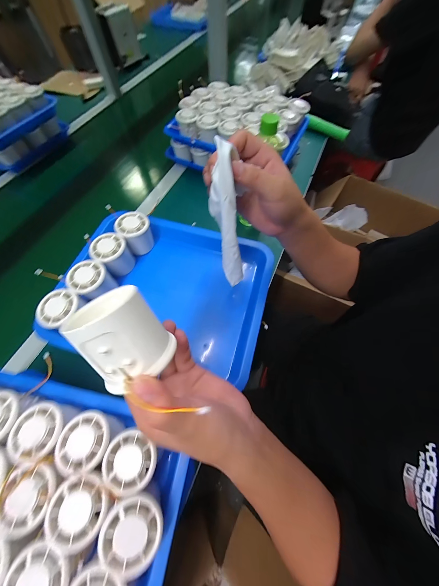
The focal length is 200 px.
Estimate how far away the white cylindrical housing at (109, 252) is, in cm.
35.8
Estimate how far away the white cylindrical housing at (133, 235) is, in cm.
37.1
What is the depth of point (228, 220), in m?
0.22
